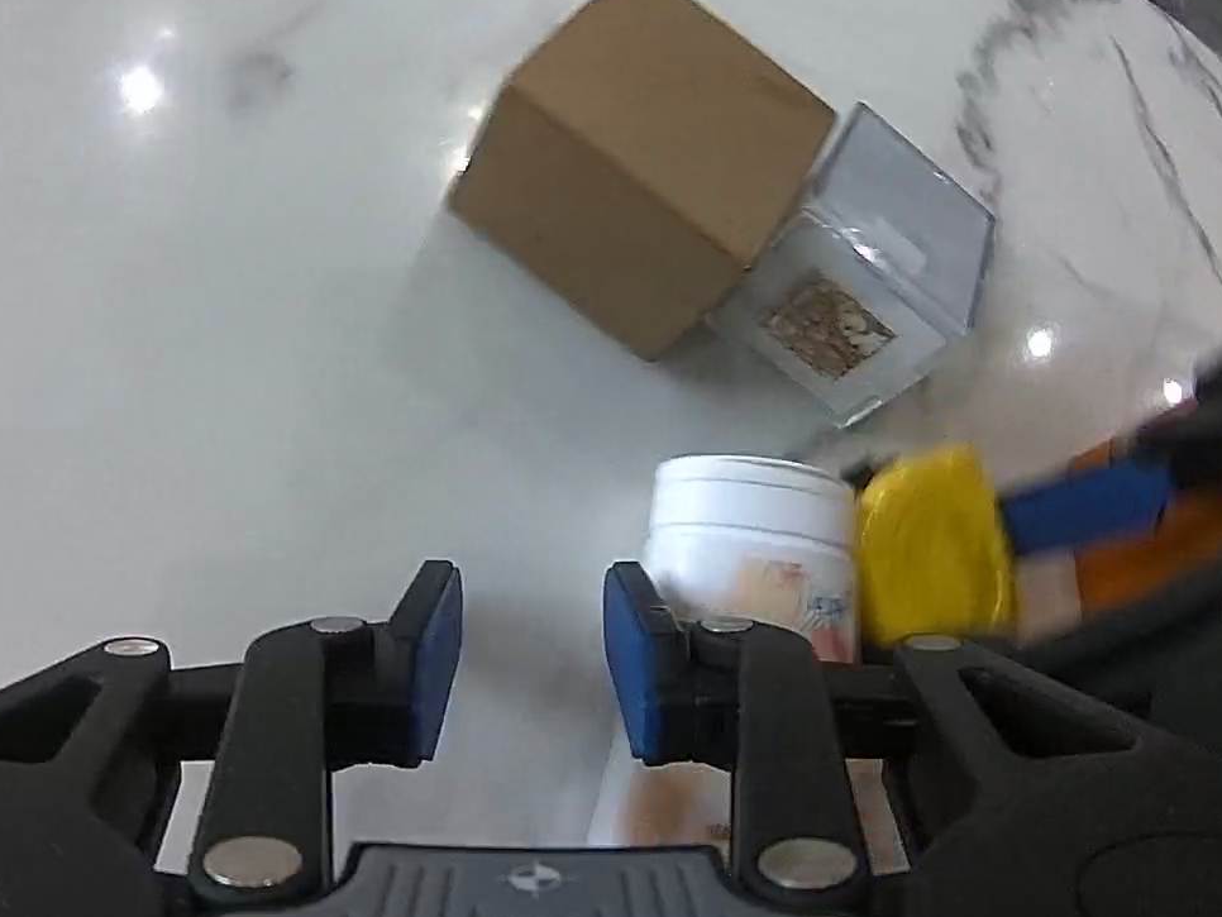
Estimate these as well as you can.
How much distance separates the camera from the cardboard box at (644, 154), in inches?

6.8

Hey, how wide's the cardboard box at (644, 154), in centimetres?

5.7

